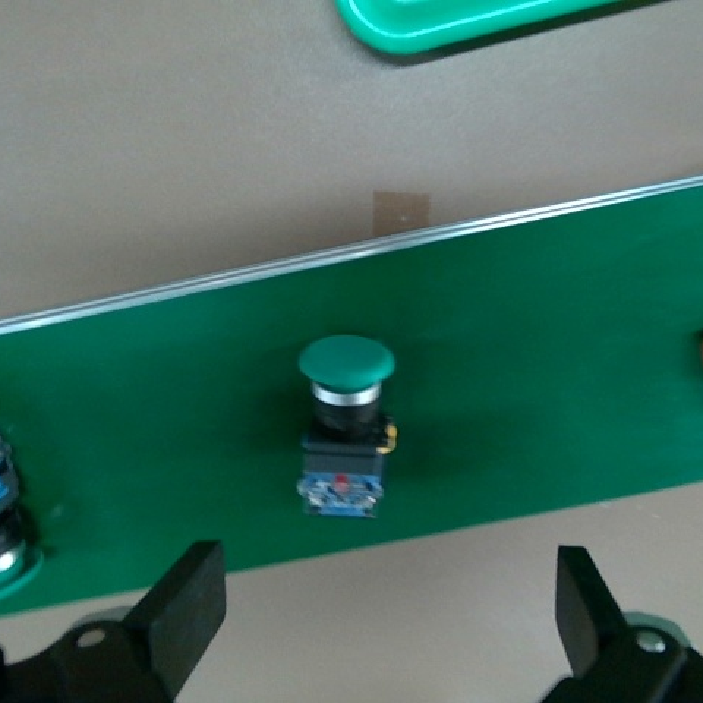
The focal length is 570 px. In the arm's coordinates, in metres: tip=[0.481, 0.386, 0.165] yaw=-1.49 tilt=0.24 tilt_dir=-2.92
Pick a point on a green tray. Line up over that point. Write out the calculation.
Green tray: at (391, 25)
Going straight down, the gripper lands at: (398, 407)
Offset right in the image ≈ 0.001 m
Offset up in the image ≈ 0.162 m
Image right, in the arm's axes = (cos(yaw), sin(yaw)) = (cos(-1.49), sin(-1.49)) = (0.081, -0.997)
Image up, in the arm's axes = (-sin(yaw), cos(yaw)) = (0.997, 0.081)
Move = offset right × image right + offset up × image up = 0.001 × (0.081, -0.997) + 0.162 × (0.997, 0.081) = (0.162, 0.012) m
New position = tip + move = (0.481, 0.386) + (0.162, 0.012) = (0.643, 0.398) m
Distance to move = √(0.162² + 0.012²) = 0.162 m
Lined up already (within 0.02 m)? 0.162 ≥ 0.02, so no
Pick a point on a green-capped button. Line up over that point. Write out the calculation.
Green-capped button: at (346, 362)
Going straight down, the gripper lands at: (398, 407)
Offset right in the image ≈ -0.021 m
Offset up in the image ≈ 0.028 m
Image right, in the arm's axes = (cos(yaw), sin(yaw)) = (cos(-1.49), sin(-1.49)) = (0.081, -0.997)
Image up, in the arm's axes = (-sin(yaw), cos(yaw)) = (0.997, 0.081)
Move = offset right × image right + offset up × image up = -0.021 × (0.081, -0.997) + 0.028 × (0.997, 0.081) = (0.026, 0.023) m
New position = tip + move = (0.481, 0.386) + (0.026, 0.023) = (0.507, 0.409) m
Distance to move = √(0.026² + 0.023²) = 0.035 m
Lined up already (within 0.02 m)? 0.035 ≥ 0.02, so no
